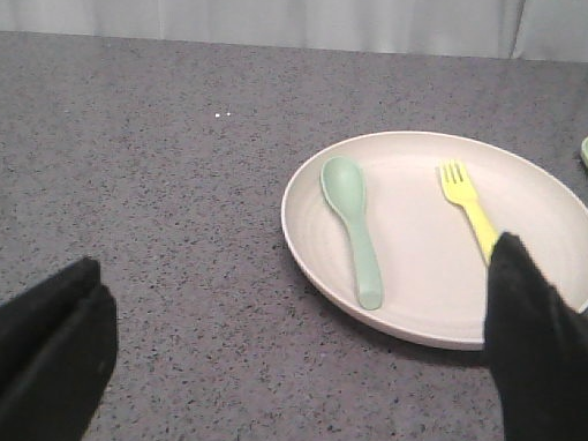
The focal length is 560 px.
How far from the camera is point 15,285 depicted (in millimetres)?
387

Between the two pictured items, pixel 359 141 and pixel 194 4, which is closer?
pixel 359 141

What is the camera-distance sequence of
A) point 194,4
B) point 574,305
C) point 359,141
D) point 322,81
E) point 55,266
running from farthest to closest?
point 194,4 → point 322,81 → point 359,141 → point 55,266 → point 574,305

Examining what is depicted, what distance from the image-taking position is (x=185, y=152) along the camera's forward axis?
513 millimetres

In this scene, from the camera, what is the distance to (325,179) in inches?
18.00

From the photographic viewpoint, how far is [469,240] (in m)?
0.425

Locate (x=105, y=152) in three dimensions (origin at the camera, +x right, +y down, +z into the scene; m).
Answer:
(-0.168, -0.061, 0.511)

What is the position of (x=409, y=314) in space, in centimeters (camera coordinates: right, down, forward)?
(7.5, 6.1, 36.9)

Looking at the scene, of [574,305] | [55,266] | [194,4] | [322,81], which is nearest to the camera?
[574,305]

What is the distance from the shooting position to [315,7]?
2.195ft

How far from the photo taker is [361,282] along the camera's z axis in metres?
0.374

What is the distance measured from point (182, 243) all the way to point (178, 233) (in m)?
0.011

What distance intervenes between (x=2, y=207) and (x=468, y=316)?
35.6 cm

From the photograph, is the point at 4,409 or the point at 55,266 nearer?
the point at 4,409

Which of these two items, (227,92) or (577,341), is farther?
(227,92)

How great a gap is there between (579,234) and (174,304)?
286mm

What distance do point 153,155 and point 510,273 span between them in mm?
449

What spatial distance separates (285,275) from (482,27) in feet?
1.489

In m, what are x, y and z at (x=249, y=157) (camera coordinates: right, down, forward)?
(-0.040, -0.057, 0.511)

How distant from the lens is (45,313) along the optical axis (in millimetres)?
82

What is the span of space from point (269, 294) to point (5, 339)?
0.314 metres

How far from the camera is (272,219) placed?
0.446 m

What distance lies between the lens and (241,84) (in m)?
0.620
